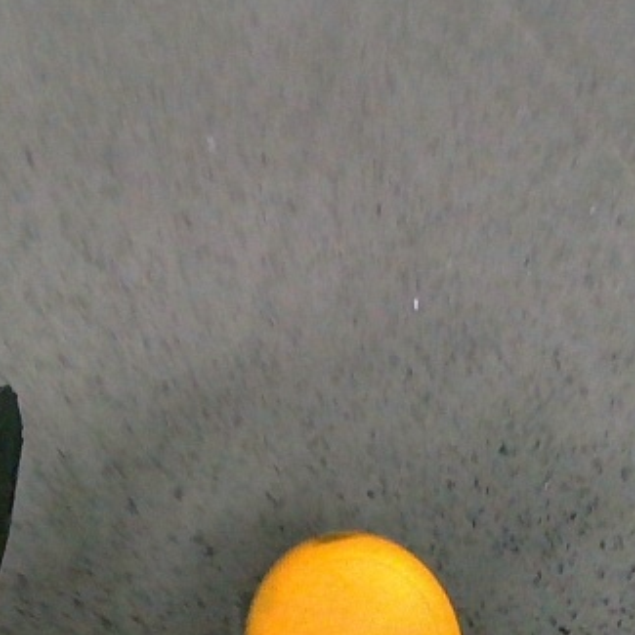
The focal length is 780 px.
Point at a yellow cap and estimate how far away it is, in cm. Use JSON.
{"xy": [348, 622], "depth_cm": 11.4}
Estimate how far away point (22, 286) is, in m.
0.240
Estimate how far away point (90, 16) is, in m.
0.314
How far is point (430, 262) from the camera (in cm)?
26.3
